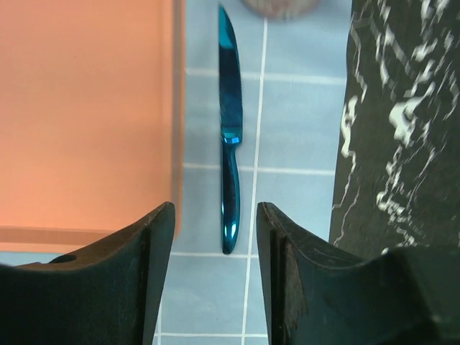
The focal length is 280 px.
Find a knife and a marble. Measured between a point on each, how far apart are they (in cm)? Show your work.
Knife: pixel (231, 100), depth ≈ 24.6 cm
Marble: pixel (397, 188), depth ≈ 26.8 cm
Offset across the image ≈ 17.7 cm
Depth offset = 26.8 − 24.6 = 2.2 cm
Straight-line distance = √(offset across the image² + depth offset²) = √(17.7² + 2.2²) = 17.8 cm
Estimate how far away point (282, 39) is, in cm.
24.4
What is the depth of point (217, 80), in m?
0.245
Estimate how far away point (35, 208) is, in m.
0.236
